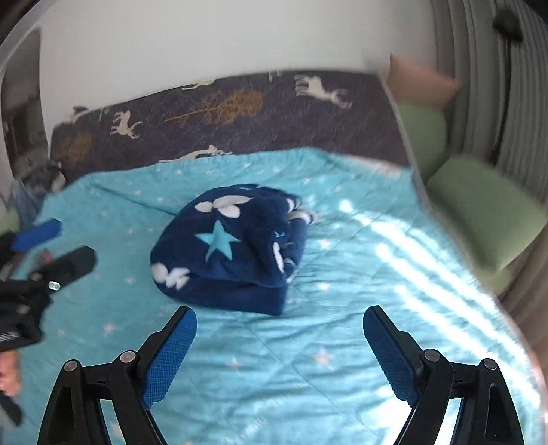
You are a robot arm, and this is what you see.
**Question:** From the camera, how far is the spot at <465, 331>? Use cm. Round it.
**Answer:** 21 cm

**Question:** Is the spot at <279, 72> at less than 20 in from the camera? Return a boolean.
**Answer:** False

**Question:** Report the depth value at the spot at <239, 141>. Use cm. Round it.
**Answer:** 79 cm

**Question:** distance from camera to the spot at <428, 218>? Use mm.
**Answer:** 501 mm

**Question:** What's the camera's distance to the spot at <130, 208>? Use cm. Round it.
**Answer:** 64 cm

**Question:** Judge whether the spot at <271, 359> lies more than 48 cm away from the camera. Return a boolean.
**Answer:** False

